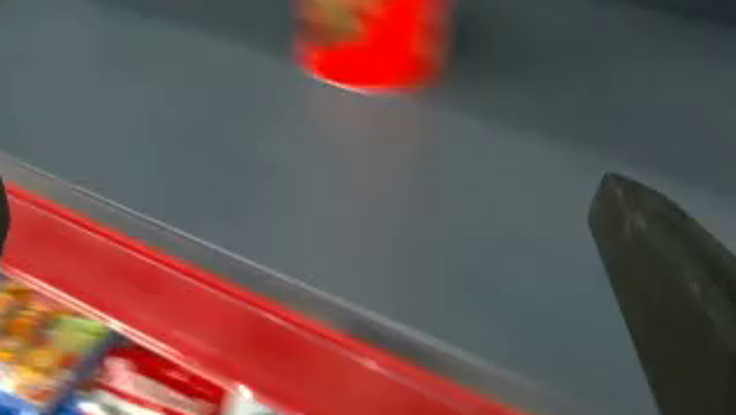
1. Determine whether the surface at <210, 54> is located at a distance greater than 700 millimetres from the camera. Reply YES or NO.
NO.
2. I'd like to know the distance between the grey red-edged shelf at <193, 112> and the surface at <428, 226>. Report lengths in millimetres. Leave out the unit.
123
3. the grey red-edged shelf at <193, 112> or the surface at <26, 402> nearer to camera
grey red-edged shelf at <193, 112>
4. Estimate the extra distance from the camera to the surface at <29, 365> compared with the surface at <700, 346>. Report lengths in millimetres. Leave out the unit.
576
